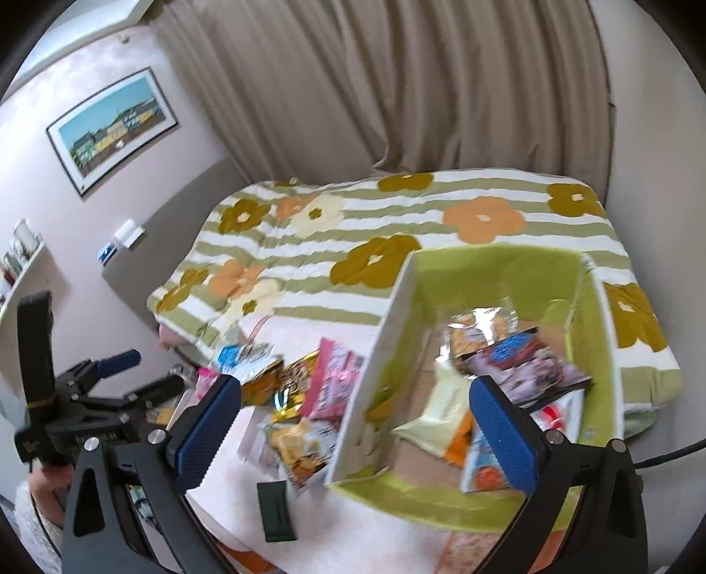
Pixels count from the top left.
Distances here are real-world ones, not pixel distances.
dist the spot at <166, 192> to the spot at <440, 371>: 163.5 centimeters.
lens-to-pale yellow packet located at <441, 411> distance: 26.7 centimeters.
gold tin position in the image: No gold tin in this image.
